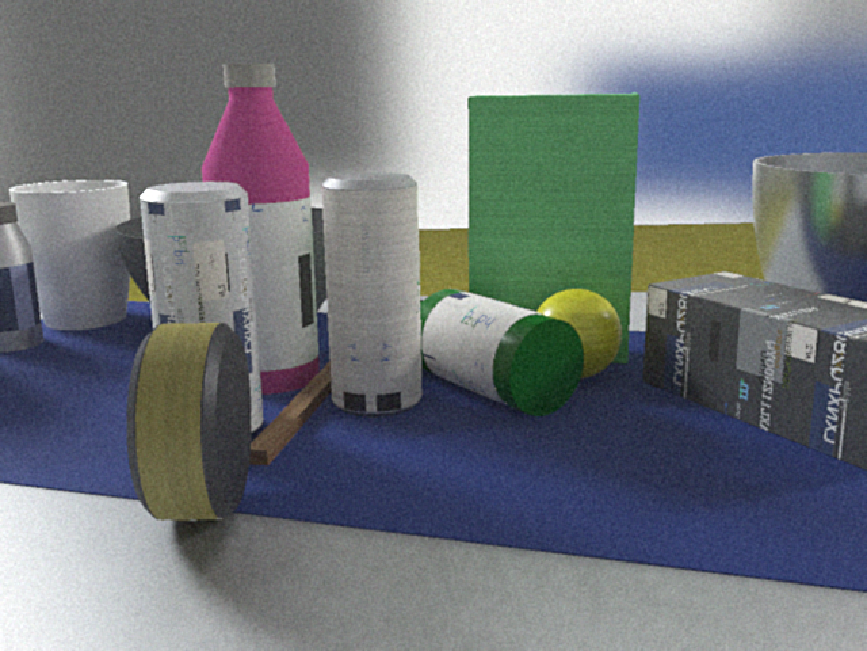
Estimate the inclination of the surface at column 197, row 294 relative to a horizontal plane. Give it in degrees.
90 deg
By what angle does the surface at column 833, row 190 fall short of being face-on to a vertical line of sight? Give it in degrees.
89 deg
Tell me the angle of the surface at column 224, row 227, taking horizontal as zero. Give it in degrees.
90 deg
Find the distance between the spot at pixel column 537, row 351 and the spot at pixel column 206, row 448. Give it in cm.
20.6 cm
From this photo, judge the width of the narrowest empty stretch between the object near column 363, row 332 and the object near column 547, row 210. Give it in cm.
7.9 cm
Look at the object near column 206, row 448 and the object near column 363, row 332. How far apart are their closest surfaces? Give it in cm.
8.0 cm
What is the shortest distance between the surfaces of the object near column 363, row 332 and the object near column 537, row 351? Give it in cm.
1.1 cm
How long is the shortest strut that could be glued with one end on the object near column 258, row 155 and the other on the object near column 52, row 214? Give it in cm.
16.2 cm
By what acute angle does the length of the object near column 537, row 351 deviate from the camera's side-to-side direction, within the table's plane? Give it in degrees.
54 deg
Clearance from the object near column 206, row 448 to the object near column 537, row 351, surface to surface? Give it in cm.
13.7 cm
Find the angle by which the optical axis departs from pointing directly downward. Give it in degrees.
75 deg
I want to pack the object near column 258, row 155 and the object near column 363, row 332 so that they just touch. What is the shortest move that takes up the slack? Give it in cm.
3.1 cm
